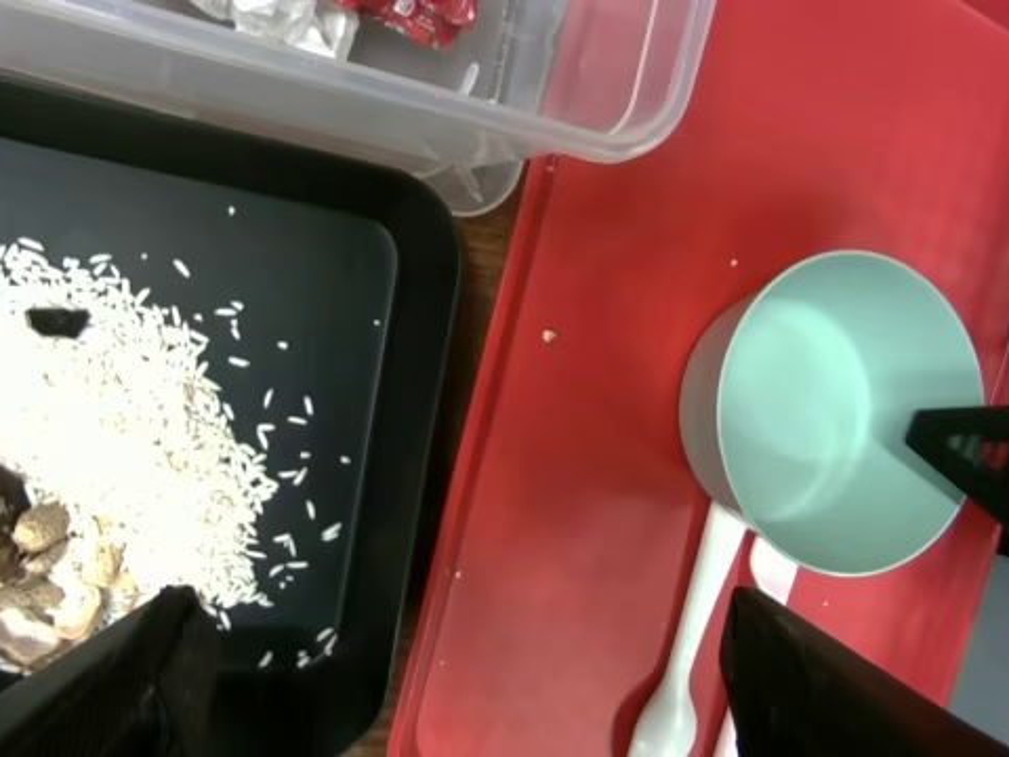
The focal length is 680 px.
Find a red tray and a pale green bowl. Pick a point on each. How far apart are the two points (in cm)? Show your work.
Red tray: at (904, 127), depth ≈ 30.3 cm
Pale green bowl: at (839, 354), depth ≈ 29.6 cm
Gap in the image plane ≈ 10.8 cm
Depth gap = 30.3 - 29.6 = 0.7 cm
Distance = √(gap in the image plane² + depth gap²) = √(10.8² + 0.7²) = 10.8 cm
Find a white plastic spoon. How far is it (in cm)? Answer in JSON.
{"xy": [667, 724], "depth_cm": 30.0}
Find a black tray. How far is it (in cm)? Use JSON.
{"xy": [78, 171], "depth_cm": 20.1}
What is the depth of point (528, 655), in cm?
27.9
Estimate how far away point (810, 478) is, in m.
0.30
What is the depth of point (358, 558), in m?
0.24
